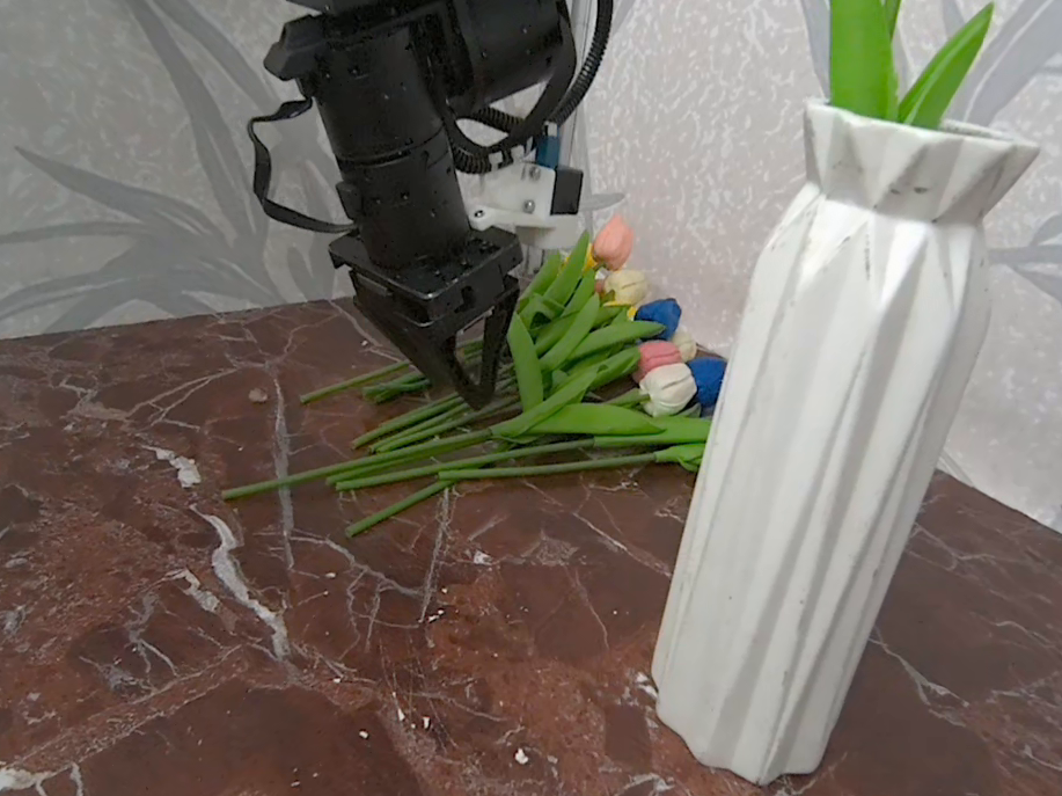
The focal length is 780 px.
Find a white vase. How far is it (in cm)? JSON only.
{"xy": [865, 304], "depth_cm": 24.7}
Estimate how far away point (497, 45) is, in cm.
37.1
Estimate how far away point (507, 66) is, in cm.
37.8
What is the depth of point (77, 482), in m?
0.44
